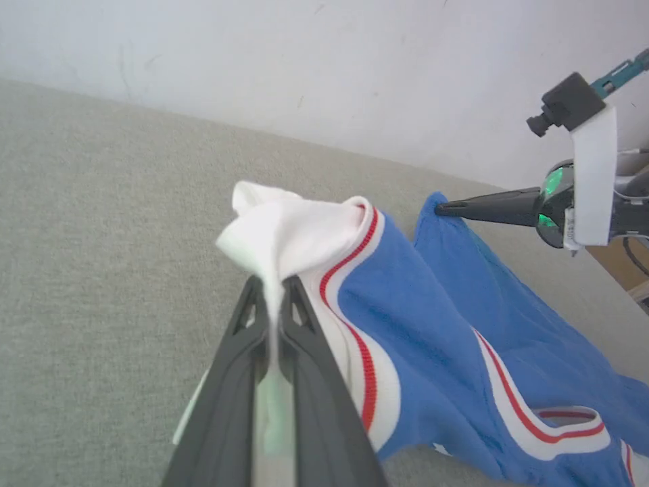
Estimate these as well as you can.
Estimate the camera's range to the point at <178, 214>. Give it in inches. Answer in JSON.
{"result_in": 9}
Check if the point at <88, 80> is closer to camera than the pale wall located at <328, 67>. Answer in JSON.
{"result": true}
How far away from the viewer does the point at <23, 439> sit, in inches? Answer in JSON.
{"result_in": 5}
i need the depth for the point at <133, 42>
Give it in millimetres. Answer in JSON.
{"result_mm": 396}
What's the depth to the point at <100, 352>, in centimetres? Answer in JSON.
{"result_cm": 16}
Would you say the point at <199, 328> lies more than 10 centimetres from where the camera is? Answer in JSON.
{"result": true}
